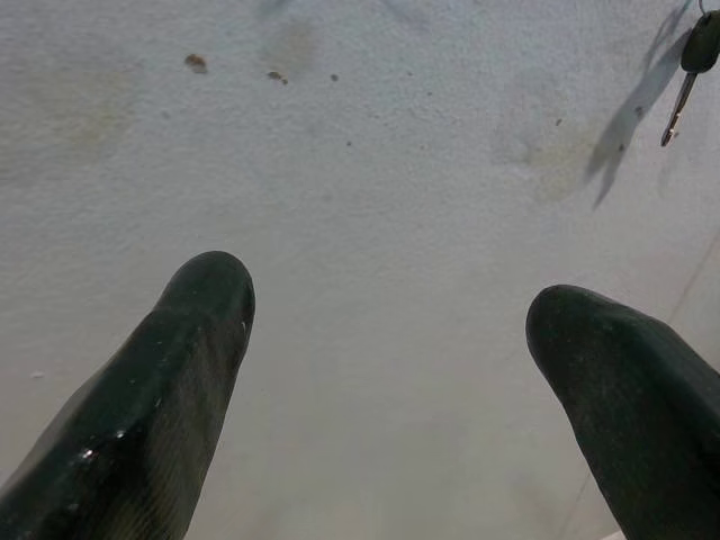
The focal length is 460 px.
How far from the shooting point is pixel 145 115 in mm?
194

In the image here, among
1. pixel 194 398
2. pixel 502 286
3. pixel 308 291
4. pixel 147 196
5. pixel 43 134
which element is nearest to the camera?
pixel 194 398

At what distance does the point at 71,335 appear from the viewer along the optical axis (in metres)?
0.229

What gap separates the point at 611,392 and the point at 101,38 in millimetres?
203

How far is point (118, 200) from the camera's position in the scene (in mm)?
207

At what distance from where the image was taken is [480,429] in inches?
17.24

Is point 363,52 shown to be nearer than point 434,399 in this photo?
Yes

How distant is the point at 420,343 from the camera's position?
34.2 centimetres

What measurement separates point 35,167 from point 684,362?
224 mm

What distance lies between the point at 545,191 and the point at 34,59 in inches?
11.26

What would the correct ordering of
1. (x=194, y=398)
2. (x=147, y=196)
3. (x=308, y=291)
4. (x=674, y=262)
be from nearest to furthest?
(x=194, y=398)
(x=147, y=196)
(x=308, y=291)
(x=674, y=262)

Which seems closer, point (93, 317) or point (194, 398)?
point (194, 398)

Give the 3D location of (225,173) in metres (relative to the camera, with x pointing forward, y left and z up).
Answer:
(0.220, 0.067, 0.043)

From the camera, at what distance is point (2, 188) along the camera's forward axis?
0.611 feet

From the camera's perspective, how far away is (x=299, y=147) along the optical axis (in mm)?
229

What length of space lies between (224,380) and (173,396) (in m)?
0.022

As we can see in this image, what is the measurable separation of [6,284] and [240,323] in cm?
17.7

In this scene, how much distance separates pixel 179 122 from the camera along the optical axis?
201 millimetres

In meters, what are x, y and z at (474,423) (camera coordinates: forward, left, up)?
(0.428, -0.101, -0.150)

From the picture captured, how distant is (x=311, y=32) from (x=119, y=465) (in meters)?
0.197

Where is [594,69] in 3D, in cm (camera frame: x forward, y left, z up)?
(27.9, -13.8, 11.7)

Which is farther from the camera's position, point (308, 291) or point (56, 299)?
point (308, 291)

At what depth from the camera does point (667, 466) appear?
0.063 metres
